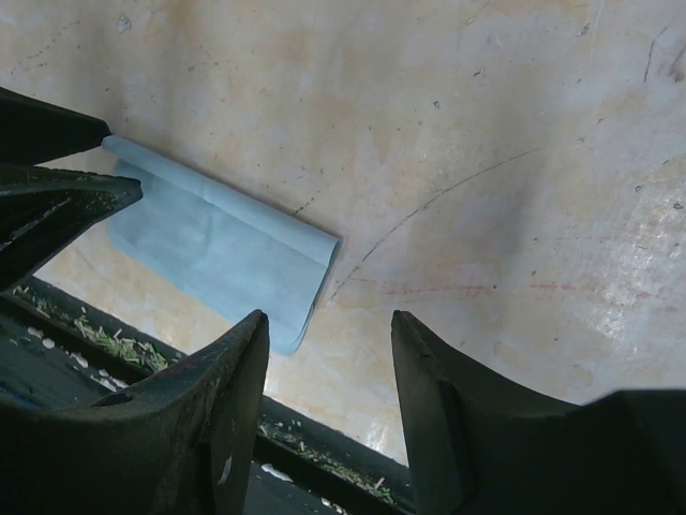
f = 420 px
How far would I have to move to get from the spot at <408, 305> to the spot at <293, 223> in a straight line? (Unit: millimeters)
~62 millimeters
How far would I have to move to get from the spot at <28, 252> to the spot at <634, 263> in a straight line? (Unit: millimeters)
~244 millimeters
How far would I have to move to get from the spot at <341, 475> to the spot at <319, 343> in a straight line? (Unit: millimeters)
~86 millimeters
